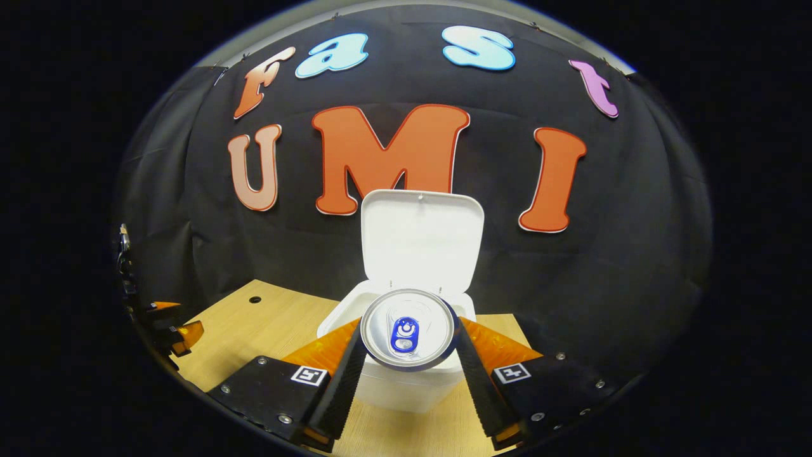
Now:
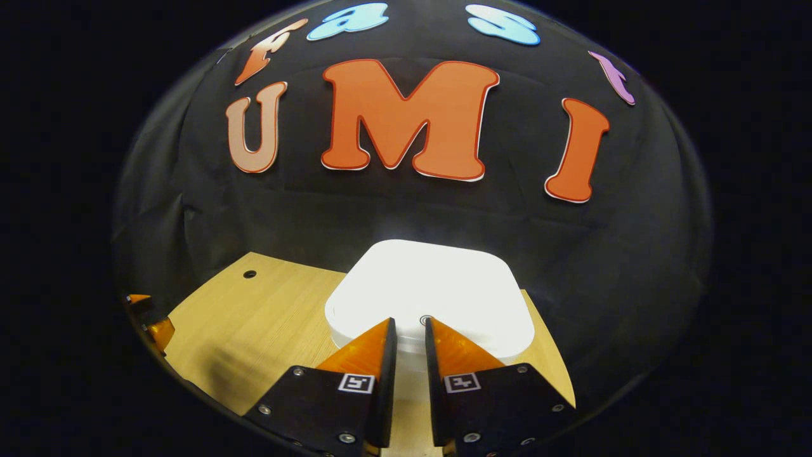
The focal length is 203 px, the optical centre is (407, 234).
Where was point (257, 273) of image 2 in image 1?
[261, 299]
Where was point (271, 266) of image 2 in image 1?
[274, 294]
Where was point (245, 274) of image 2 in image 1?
[250, 299]
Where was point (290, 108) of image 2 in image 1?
[286, 152]
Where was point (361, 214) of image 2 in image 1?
[353, 252]
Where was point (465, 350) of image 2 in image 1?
moved
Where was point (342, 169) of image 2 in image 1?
[334, 214]
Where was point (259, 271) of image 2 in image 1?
[263, 297]
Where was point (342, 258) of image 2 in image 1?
[338, 289]
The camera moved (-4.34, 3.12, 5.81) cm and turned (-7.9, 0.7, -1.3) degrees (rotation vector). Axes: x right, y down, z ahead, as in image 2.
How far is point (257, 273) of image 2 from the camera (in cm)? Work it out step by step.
In image 1: (261, 299)
Lens distortion: too large to triangulate
Depth by eye: about 55.5 cm
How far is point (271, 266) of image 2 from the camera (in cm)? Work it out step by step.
In image 1: (274, 294)
Lens distortion: too large to triangulate
Depth by eye: about 59.9 cm
